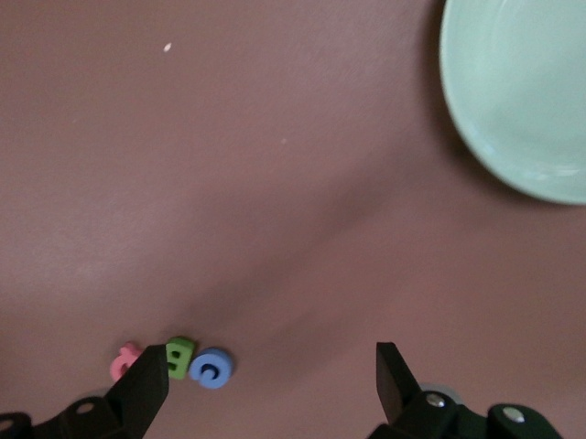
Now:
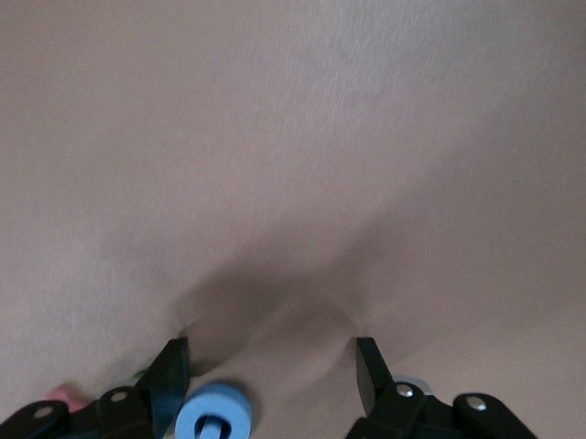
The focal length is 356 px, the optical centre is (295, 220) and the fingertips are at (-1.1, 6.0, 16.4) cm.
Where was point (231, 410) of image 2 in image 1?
[220, 363]
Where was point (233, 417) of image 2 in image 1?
[221, 367]
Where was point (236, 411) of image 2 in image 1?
[223, 364]
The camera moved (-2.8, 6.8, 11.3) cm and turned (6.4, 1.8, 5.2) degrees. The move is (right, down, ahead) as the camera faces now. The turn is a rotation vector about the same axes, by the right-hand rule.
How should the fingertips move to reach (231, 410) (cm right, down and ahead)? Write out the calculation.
In image 1: (220, 363)
Lens distortion: small, but the parallax is too slight for a reliable depth
Depth by eye ~ 14.8 cm
Right of the camera = (x - centre x) * depth / focal length = (231 - 295) * 14.8 / 356 = -2.7 cm
Down from the camera = (y - centre y) * depth / focal length = (410 - 220) * 14.8 / 356 = 7.9 cm
Offset = (right, down, depth) - fingertips = (-2.7, 7.9, 14.8) - (-1.1, 6.0, 16.4) = (-1.6, 1.9, -1.6) cm
Between the fingers? maybe
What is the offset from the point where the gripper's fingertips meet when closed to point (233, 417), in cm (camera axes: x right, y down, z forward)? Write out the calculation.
In image 1: (221, 367)
Lens distortion: small, but the parallax is too slight for a reliable depth
Depth by eye ~ 14.9 cm
Right of the camera = (x - centre x) * depth / focal length = (233 - 295) * 14.9 / 356 = -2.6 cm
Down from the camera = (y - centre y) * depth / focal length = (417 - 220) * 14.9 / 356 = 8.2 cm
Offset = (right, down, depth) - fingertips = (-2.6, 8.2, 14.9) - (-1.1, 6.0, 16.4) = (-1.5, 2.2, -1.5) cm
Between the fingers? no
